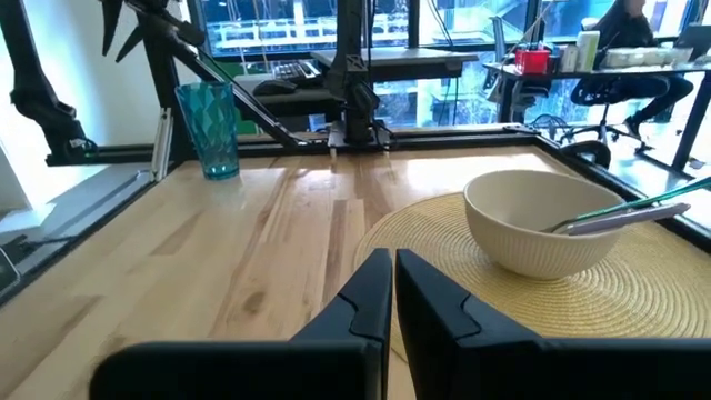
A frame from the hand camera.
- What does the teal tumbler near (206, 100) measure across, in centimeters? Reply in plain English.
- Measured across, the teal tumbler near (206, 100) comes to 8 cm.
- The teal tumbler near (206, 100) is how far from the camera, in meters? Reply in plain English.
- The z-distance from the camera to the teal tumbler near (206, 100) is 0.58 m.
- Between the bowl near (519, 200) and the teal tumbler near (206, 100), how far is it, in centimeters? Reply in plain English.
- The distance separating the teal tumbler near (206, 100) and the bowl near (519, 200) is roughly 50 cm.
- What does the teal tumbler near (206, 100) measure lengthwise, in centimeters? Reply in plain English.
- Taking its longest dimension, the teal tumbler near (206, 100) measures about 16 cm.
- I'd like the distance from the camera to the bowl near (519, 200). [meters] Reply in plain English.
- From the lens, the bowl near (519, 200) is about 0.42 m away.
